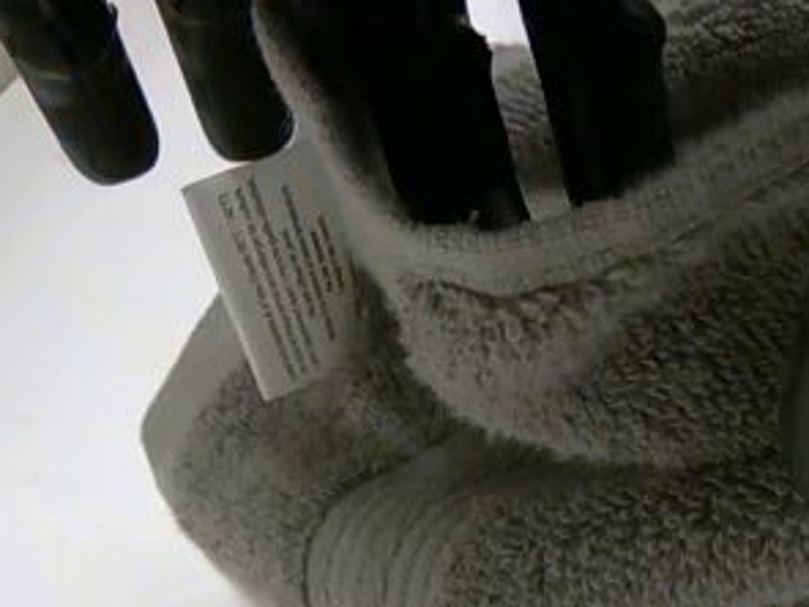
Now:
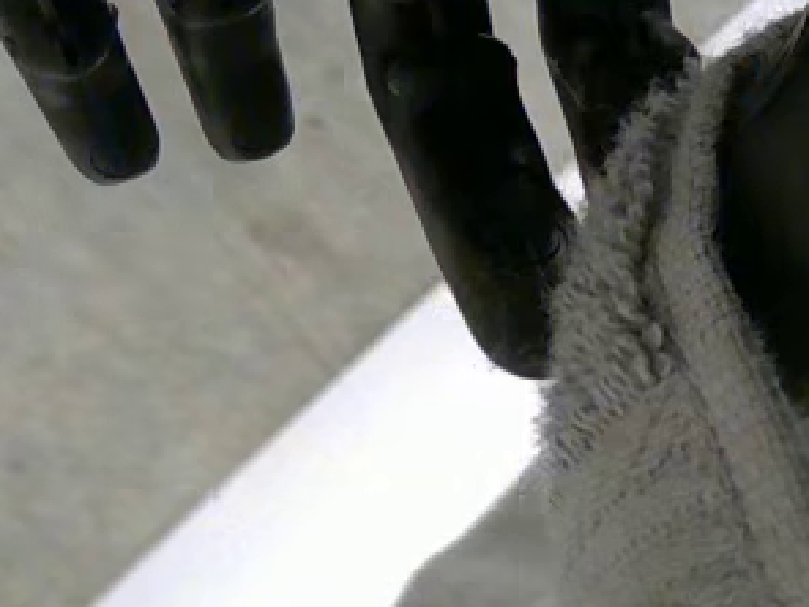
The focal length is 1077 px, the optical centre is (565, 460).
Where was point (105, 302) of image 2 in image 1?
out of view
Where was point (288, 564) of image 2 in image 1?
[41, 217]
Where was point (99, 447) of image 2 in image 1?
out of view
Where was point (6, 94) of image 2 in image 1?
out of view
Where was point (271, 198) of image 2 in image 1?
out of view
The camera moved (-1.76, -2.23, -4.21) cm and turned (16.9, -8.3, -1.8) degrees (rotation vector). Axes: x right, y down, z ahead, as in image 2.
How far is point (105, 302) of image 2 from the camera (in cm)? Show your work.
In image 1: out of view, so can't triangulate
Depth by eye ≈ 71.0 cm
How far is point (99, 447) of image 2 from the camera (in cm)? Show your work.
In image 1: out of view, so can't triangulate
Depth by eye ≈ 71.8 cm
